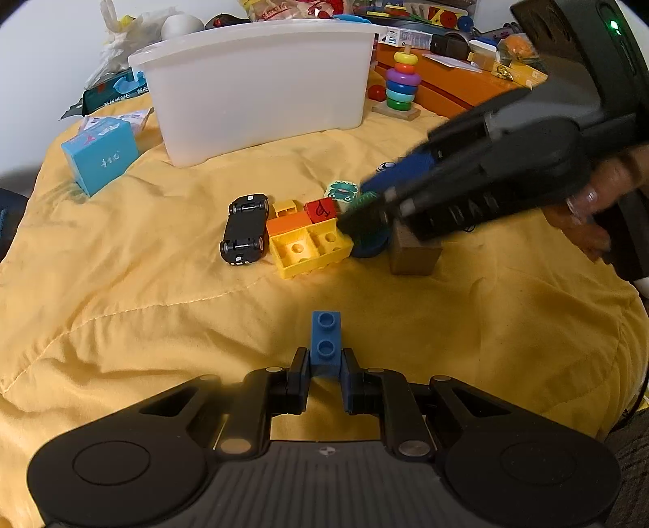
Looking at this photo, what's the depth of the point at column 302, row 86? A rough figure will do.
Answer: 0.25 m
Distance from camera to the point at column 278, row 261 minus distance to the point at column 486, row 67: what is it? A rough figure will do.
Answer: -0.16 m
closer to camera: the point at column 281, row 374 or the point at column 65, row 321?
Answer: The point at column 281, row 374
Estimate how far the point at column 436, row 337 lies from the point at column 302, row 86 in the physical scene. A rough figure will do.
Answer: 0.26 m
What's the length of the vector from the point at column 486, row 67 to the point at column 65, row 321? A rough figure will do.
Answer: 0.61 m
